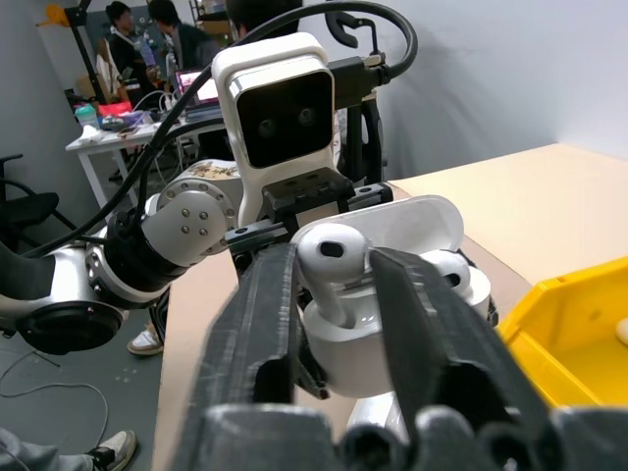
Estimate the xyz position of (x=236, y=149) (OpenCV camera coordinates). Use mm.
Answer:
(-31, -38, 168)

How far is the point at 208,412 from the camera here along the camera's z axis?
52 millimetres

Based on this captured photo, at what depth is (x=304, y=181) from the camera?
17.5 centimetres

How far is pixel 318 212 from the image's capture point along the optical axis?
0.533 ft

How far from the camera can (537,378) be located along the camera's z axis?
0.906 ft

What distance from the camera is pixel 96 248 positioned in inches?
10.90

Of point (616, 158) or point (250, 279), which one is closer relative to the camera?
point (250, 279)

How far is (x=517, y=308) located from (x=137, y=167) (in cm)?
28.0

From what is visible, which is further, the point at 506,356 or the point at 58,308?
the point at 58,308

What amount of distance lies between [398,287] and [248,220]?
137mm

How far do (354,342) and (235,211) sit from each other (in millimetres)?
164

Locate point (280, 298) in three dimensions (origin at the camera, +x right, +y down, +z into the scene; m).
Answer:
(-0.005, 0.011, 0.069)

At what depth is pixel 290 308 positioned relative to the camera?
6.7 cm

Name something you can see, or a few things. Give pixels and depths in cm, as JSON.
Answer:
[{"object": "earbuds", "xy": [332, 253], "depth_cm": 10.3}]

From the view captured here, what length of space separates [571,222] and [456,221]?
1.589 feet

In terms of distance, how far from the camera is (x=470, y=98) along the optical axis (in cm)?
100.3

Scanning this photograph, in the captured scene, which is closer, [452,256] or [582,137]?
[452,256]

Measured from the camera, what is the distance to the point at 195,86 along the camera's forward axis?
0.215 metres
